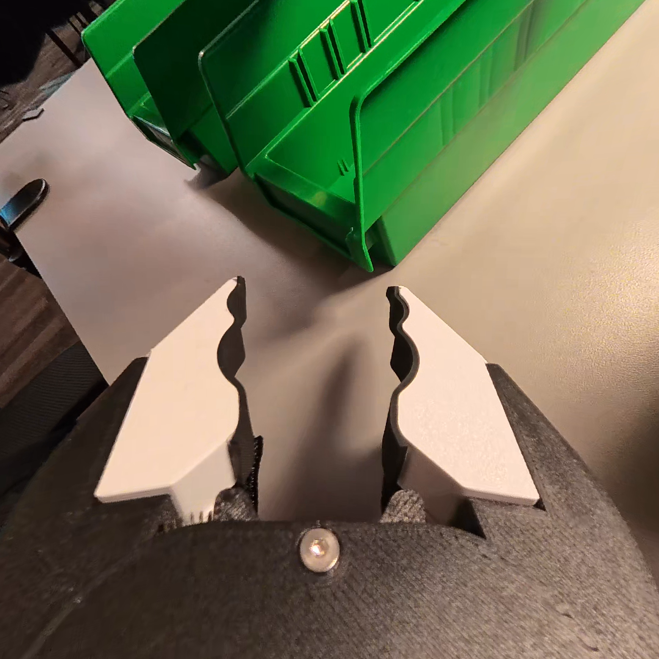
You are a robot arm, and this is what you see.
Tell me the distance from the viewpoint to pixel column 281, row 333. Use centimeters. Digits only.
19.7
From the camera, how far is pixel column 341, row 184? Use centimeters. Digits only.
22.3
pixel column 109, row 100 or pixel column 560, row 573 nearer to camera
pixel column 560, row 573
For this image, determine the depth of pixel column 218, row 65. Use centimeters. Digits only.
14.9
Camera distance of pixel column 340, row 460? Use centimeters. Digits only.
15.8
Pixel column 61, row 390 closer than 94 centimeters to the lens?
Yes.
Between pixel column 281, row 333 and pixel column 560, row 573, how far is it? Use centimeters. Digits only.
16.0
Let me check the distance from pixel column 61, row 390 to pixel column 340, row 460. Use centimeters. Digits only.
38.1
